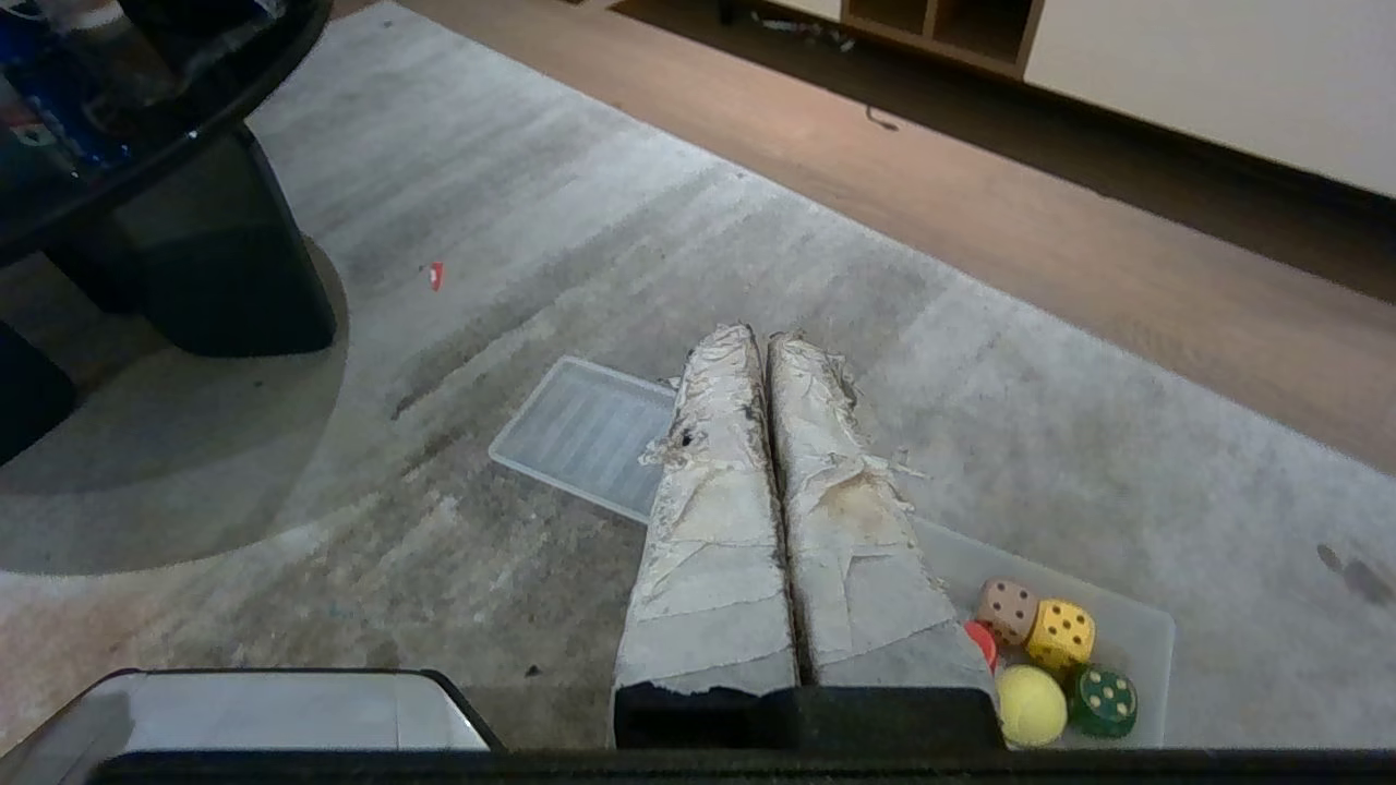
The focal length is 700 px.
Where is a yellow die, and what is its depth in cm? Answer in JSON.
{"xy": [1063, 628], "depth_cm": 65.5}
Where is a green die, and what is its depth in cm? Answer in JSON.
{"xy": [1103, 688], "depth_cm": 62.0}
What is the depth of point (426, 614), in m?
0.765
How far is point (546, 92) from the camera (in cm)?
147.3
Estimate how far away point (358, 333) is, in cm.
104.9
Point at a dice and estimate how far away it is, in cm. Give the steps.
Position in the image: (1006, 612)
Opposite edges: (979, 603), (1033, 620)
Apparent size = √((1033 − 979)² + (620 − 603)²) = 57 px
Actual size ≈ 5.1 cm
Depth = focal length × actual size ÷ apparent size = 700 × 5.1 ÷ 57 = 62.6 cm
